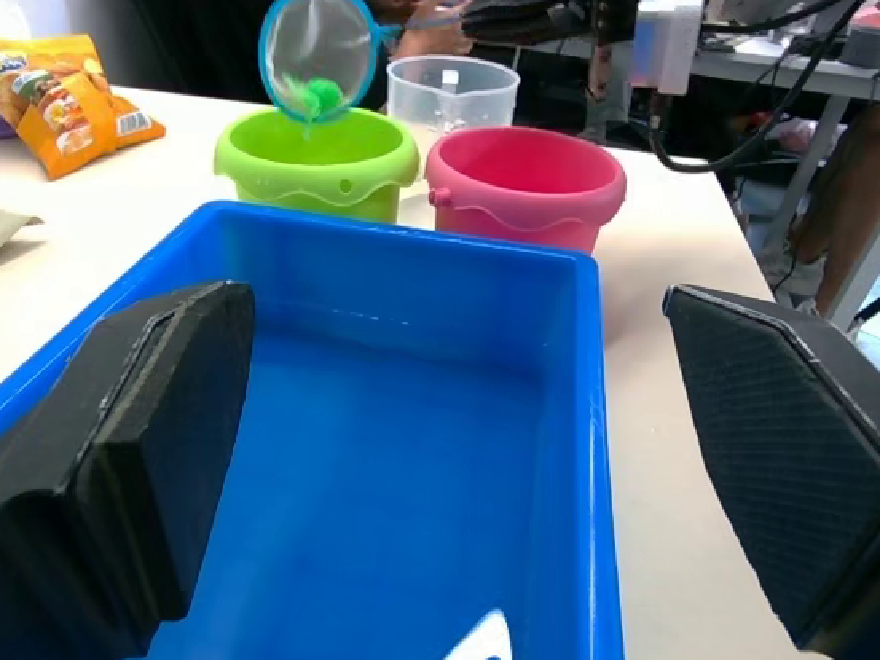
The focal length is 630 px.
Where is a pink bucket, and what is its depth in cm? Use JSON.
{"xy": [517, 204], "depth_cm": 31.5}
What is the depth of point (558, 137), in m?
0.374
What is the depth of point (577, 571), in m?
0.158
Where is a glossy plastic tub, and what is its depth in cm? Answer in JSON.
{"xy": [418, 479], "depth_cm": 25.5}
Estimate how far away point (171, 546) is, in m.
0.064
